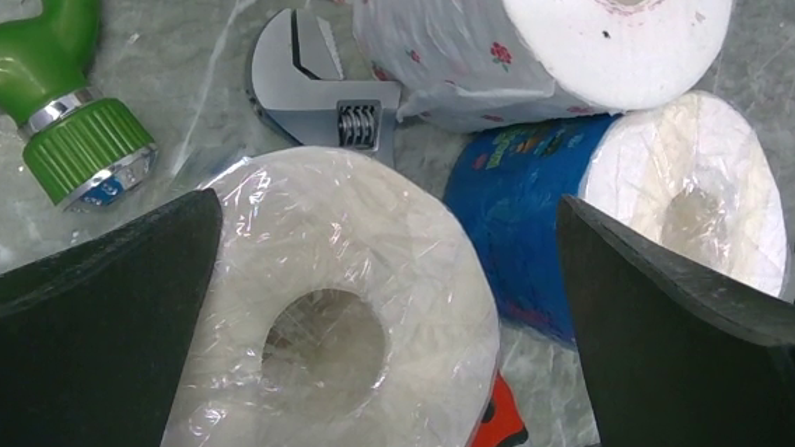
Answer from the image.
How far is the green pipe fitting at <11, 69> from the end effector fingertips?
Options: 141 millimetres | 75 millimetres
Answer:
141 millimetres
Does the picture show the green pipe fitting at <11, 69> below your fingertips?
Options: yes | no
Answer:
no
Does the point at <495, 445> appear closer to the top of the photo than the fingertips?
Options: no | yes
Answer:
no
